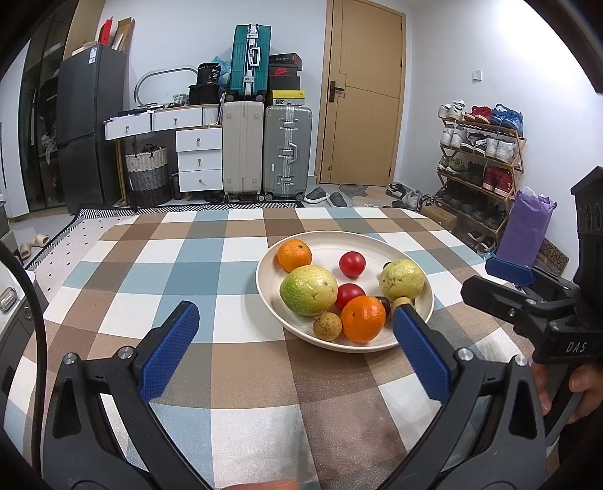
Measured from the camera, the point at (x=339, y=93) is 218 cm away.
Measured in 3D, the distance from the point at (x=364, y=308) to the point at (x=288, y=141) is 173 cm.
The point at (x=399, y=365) lies at roughly 17 cm from the camera.
The camera is separated from the point at (x=198, y=120) by 151 cm.
Along the camera's viewing axis, the point at (x=364, y=308) is 18 cm out.
The camera depth at the point at (x=254, y=184) is 185 cm.
The distance separating the point at (x=399, y=365) and the point at (x=339, y=93) is roughly 265 cm.
The camera sees the point at (x=288, y=141) at a depth of 171 cm.
